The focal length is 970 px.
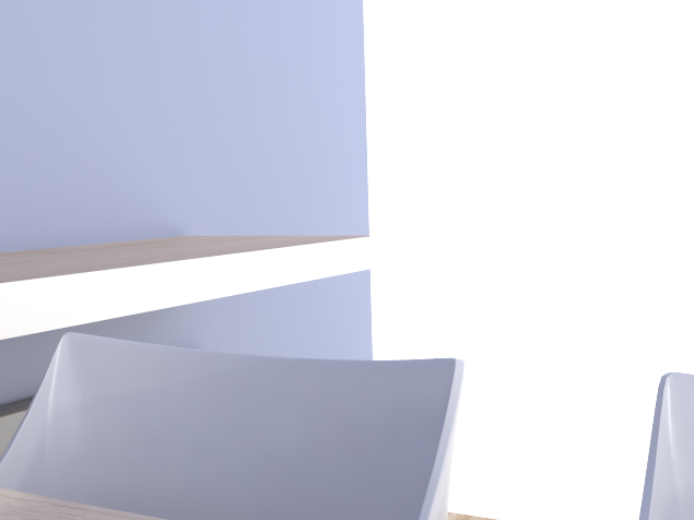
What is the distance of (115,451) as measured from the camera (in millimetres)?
972

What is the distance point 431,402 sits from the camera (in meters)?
0.80

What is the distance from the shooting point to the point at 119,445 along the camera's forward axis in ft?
3.19

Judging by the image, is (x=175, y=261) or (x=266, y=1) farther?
(x=266, y=1)

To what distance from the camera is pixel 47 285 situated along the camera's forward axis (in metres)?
1.10

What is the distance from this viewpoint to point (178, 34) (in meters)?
2.04

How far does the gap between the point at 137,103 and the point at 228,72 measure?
34 centimetres

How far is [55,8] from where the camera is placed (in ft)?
5.65

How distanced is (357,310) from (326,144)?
1.64 feet

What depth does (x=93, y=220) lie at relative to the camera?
1.82m

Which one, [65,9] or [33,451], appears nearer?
[33,451]

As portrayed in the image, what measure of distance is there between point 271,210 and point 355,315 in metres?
0.53

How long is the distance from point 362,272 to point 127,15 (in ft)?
3.82

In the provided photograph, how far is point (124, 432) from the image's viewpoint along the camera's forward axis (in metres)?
0.97

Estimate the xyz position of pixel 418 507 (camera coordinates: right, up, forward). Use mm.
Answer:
(57, -201, 799)

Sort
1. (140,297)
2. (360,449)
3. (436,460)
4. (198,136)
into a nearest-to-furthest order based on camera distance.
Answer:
1. (436,460)
2. (360,449)
3. (140,297)
4. (198,136)

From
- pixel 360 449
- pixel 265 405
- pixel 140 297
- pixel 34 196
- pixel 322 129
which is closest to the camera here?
pixel 360 449

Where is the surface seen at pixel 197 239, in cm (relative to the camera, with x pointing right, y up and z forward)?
(-29, 4, 188)

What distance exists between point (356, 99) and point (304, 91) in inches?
11.8

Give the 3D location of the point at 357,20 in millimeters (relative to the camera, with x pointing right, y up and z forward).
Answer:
(31, 691, 2778)

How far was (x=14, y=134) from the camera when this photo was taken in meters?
1.64

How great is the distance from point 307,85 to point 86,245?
936 millimetres

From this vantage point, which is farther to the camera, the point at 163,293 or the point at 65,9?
the point at 65,9
